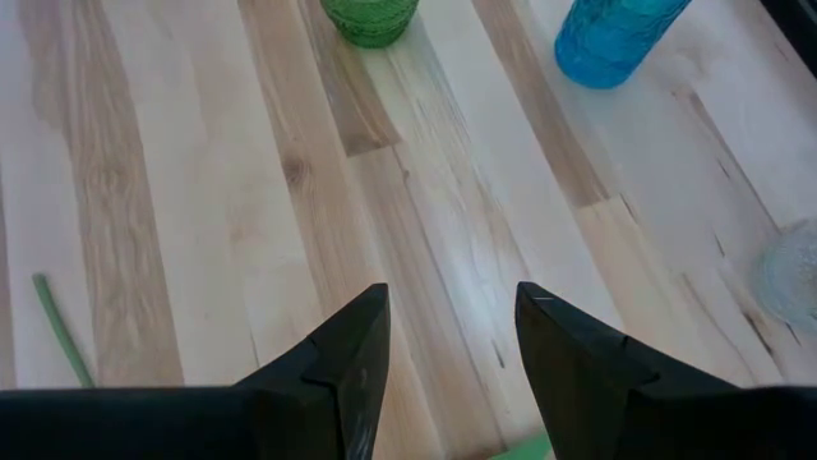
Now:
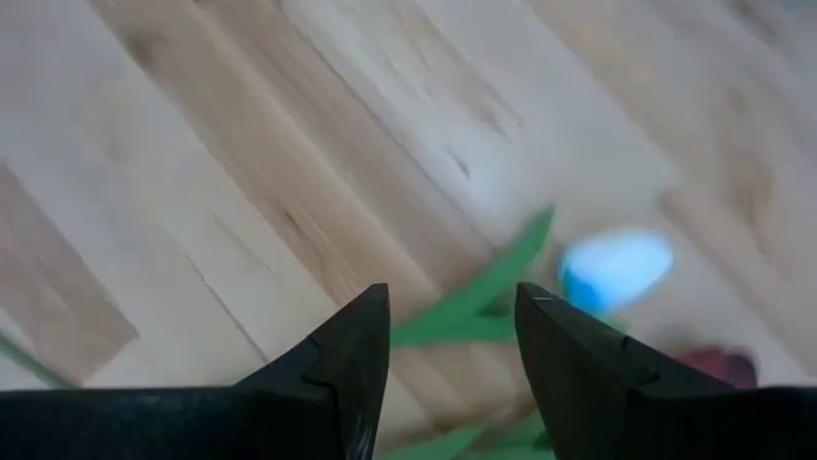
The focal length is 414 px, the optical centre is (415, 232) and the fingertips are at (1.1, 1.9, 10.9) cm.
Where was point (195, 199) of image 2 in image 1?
[280, 299]
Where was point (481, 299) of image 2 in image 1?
out of view
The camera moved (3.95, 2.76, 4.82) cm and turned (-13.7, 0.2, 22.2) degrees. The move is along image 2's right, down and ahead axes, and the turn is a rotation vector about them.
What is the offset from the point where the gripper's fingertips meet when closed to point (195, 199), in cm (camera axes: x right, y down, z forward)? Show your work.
Match in image 1: (280, 299)
Lens distortion: small
Corrected for the turn = (280, 299) rotated by (13.7, -0.2, -22.2) degrees = (297, 247)
Shift in x = 297 - 195 = 102 px
Pixels from centre = 297 - 415 = -118 px
Depth = (focal length · move right - pixels from centre · move ahead) / shift = (414 · 3.95 - (-118) · 4.82) / 102 = (1635.3 - (-568.76)) / 102 = 2204.06 / 102 = 21.6 cm
Right of the camera = (x - centre x) · depth / focal length = (195 - 415) · 21.6 / 414 = -11.5 cm
Down from the camera = (y - centre y) · depth / focal length = (199 - 232) · 21.6 / 414 = -1.7 cm
From the fingertips = (right, down, depth) - fingertips = (-11.5, -1.7, 21.6) - (1.1, 1.9, 10.9) = (-12.6, -3.6, 10.7) cm
Between the fingers? no
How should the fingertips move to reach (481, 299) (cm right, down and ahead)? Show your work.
Match in image 1: out of view, so can't triangulate
Estimated depth ≈ 19.3 cm
Right of the camera = (x - centre x) · depth / focal length = (481 - 415) · 19.3 / 414 = 3.1 cm
Down from the camera = (y - centre y) · depth / focal length = (299 - 232) · 19.3 / 414 = 3.1 cm
From the fingertips = (right, down, depth) - fingertips = (3.1, 3.1, 19.3) - (1.1, 1.9, 10.9) = (2.0, 1.2, 8.4) cm
Between the fingers? no
